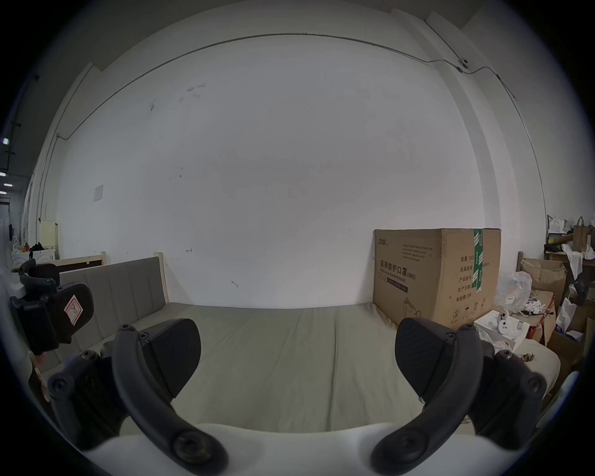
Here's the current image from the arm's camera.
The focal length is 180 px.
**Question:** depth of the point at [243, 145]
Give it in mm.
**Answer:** 1054 millimeters

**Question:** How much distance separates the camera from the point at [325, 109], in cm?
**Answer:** 105.4 centimeters

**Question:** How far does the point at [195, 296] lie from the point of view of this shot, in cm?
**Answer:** 107.3 centimeters

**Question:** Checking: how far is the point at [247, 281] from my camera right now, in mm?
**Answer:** 1078 millimeters

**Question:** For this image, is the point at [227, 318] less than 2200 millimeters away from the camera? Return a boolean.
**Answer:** true

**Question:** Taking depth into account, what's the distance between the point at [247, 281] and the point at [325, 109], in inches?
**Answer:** 52.1 inches

